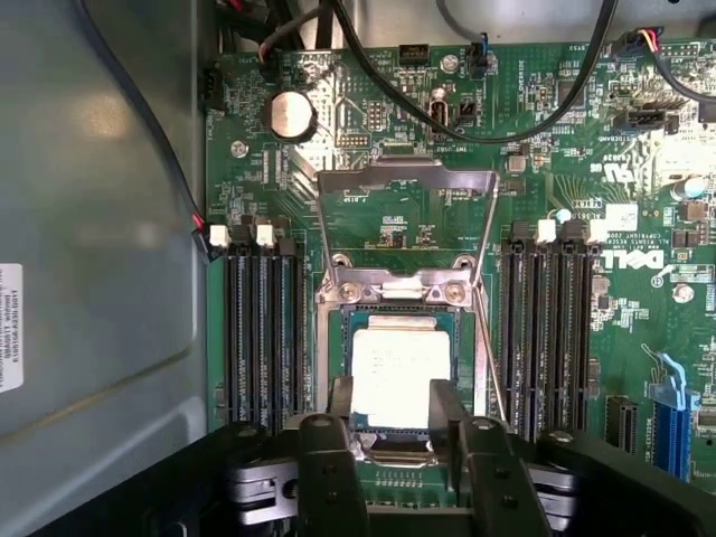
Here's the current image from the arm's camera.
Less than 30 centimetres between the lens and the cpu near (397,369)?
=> yes
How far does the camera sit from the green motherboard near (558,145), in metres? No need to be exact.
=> Estimated at 0.19 metres.
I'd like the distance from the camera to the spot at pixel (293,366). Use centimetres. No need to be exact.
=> It's roughly 20 centimetres from the lens.
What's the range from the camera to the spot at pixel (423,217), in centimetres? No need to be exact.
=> It's roughly 20 centimetres from the lens.
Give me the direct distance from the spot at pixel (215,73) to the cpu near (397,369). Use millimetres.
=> ~154 millimetres
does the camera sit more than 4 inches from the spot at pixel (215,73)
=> yes
